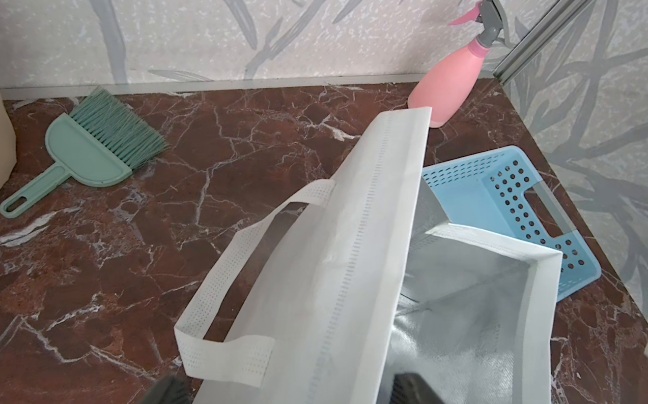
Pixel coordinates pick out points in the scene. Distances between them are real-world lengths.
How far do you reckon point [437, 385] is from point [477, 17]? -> 49.5 cm.
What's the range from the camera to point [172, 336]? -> 37.2 cm.
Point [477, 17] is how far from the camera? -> 54.9 cm.
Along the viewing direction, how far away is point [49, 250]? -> 36.2 cm.
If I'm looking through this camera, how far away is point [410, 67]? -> 73.7 cm.
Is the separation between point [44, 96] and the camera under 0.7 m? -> Yes.
